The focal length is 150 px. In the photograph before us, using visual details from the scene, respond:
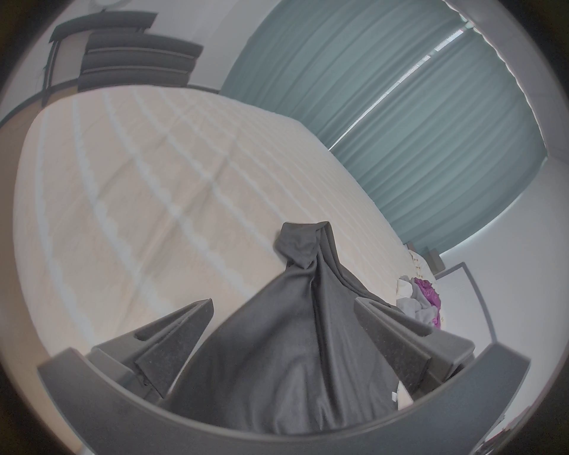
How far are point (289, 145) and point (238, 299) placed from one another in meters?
0.57

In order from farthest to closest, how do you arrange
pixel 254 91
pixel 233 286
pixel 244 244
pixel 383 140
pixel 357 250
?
pixel 254 91 → pixel 383 140 → pixel 357 250 → pixel 244 244 → pixel 233 286

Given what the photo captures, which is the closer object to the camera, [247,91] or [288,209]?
[288,209]

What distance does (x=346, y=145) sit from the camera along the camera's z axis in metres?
1.28

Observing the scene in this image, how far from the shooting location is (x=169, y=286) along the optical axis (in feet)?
0.40

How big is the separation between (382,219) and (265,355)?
1149 mm

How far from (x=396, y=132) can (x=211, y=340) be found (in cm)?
169.2

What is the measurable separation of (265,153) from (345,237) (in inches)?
12.49

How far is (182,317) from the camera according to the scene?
0.06 meters

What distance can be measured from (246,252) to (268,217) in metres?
0.08

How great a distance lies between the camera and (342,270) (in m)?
0.31

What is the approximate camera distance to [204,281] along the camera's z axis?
148mm

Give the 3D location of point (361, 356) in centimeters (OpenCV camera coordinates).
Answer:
(14.0, 23.6, 21.0)

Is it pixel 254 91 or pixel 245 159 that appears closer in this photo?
pixel 245 159

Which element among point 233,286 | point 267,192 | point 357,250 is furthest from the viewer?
point 357,250

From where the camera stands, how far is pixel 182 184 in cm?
18.6

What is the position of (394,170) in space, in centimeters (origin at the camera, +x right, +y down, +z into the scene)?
(103.5, -53.1, 119.3)

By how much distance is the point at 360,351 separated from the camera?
0.21 metres

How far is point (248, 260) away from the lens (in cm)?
19.4

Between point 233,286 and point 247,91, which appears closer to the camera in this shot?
point 233,286

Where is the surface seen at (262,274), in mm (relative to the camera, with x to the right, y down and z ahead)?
(-28, 62, 195)

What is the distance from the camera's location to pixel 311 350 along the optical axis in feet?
0.56

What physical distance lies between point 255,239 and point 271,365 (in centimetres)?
16.2
